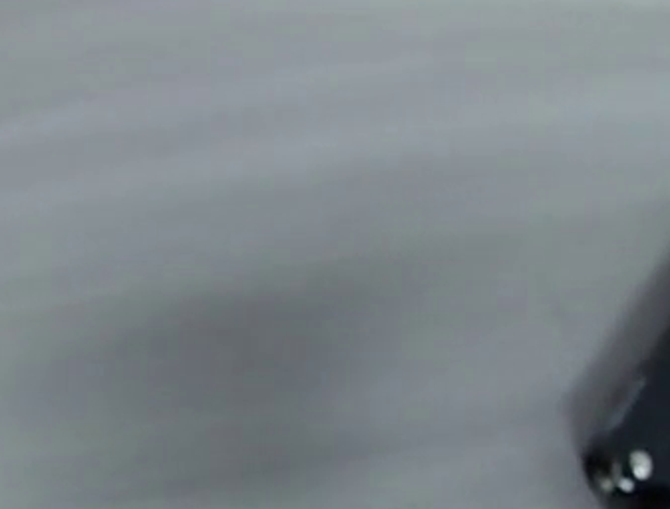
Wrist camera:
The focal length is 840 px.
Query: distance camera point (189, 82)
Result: 0.244 m
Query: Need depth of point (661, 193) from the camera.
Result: 0.256 m
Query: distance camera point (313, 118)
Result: 0.245 m
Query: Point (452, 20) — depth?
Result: 0.267 m
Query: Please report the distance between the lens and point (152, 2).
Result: 0.253 m
